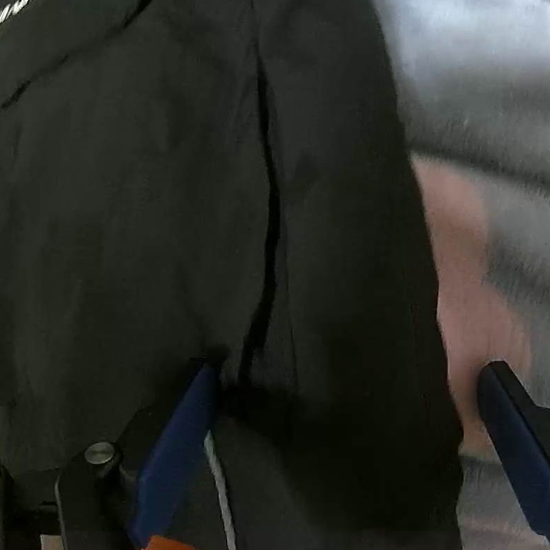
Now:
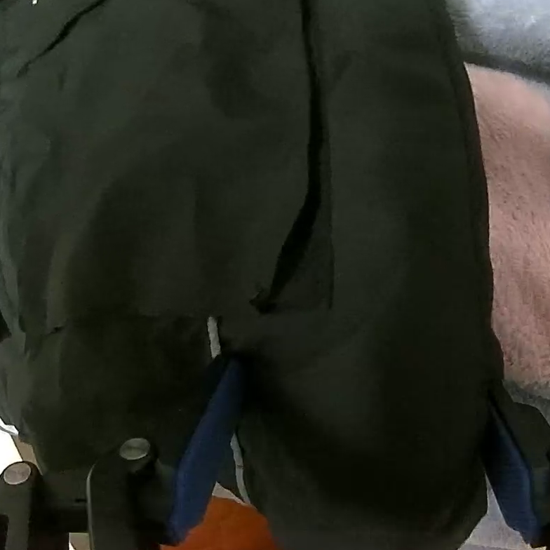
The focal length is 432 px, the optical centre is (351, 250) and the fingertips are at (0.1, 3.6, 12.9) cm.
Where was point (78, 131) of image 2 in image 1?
[34, 200]
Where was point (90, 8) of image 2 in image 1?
[45, 71]
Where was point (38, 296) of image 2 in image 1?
[4, 359]
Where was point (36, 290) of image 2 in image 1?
[0, 352]
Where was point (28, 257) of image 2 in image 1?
out of view
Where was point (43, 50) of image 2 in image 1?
out of view
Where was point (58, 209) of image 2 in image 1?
[17, 278]
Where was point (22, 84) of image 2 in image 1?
out of view
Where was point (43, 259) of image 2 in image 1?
[5, 323]
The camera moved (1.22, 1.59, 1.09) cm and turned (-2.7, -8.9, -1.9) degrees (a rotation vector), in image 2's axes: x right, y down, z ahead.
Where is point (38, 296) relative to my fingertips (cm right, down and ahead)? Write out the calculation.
Same point in image 1: (4, 359)
Lens distortion: too large to triangulate
Depth ~ 15.1 cm
Right of the camera ~ -13.6 cm
Down from the camera ~ 2.0 cm
From the fingertips = (right, down, depth) - fingertips = (-13.6, 2.0, 15.1) - (0.1, 3.6, 12.9) = (-13.7, -1.6, 2.2) cm
If I closed now, would that point be between the fingertips? no
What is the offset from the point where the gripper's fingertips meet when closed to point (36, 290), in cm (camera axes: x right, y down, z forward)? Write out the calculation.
Same point in image 1: (0, 352)
Lens distortion: too large to triangulate
Depth ~ 15.2 cm
Right of the camera ~ -13.9 cm
Down from the camera ~ 1.7 cm
From the fingertips = (right, down, depth) - fingertips = (-13.9, 1.7, 15.2) - (0.1, 3.6, 12.9) = (-14.0, -1.9, 2.3) cm
If I closed now, would that point be between the fingertips? no
